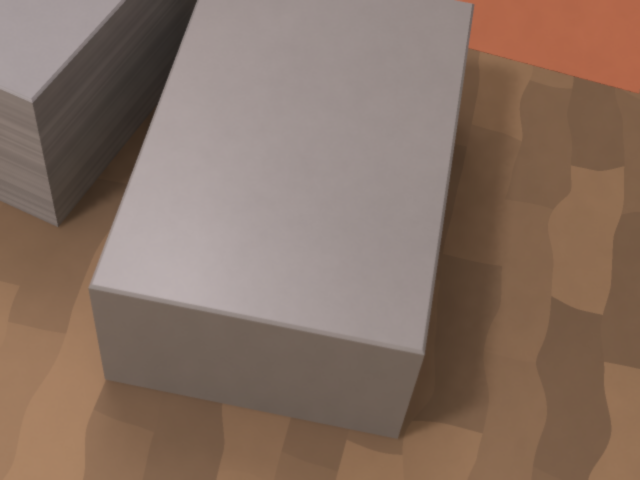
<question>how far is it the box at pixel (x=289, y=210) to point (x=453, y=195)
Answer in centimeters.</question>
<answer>About 8.9 centimeters</answer>
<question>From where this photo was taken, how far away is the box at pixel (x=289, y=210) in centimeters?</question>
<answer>About 28.1 centimeters</answer>
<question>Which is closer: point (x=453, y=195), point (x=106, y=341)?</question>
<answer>Point (x=106, y=341)</answer>
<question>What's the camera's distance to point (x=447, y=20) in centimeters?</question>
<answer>About 33.0 centimeters</answer>
